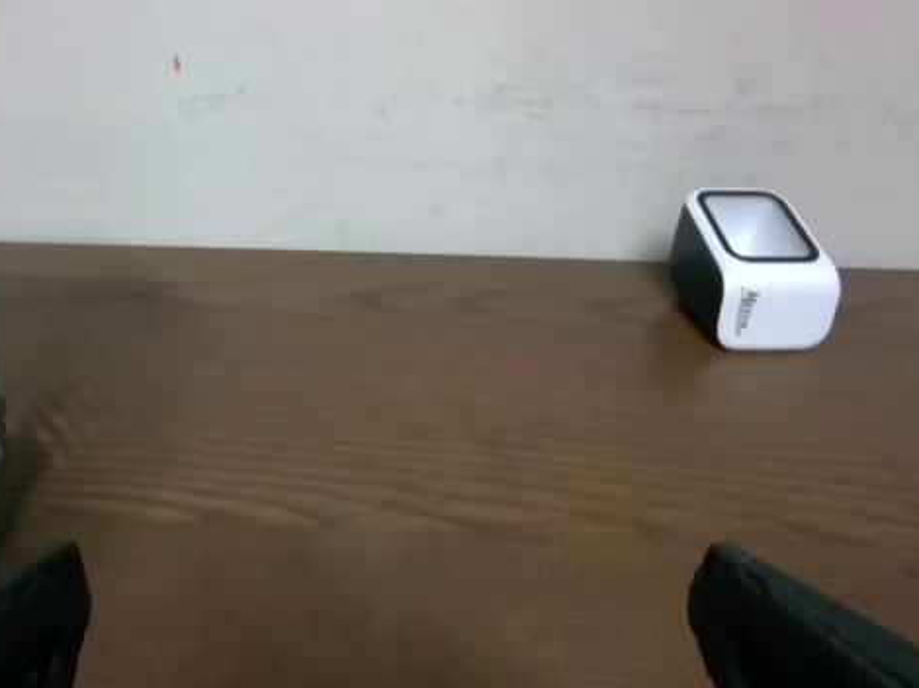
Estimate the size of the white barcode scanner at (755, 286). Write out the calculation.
Real size ≈ 12.6 cm
Edge pixels: (755, 190), (755, 348)
Size in pixels = 348 - 190 = 158 px
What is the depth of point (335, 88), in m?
0.54
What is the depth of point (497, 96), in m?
0.54
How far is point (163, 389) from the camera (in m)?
0.42
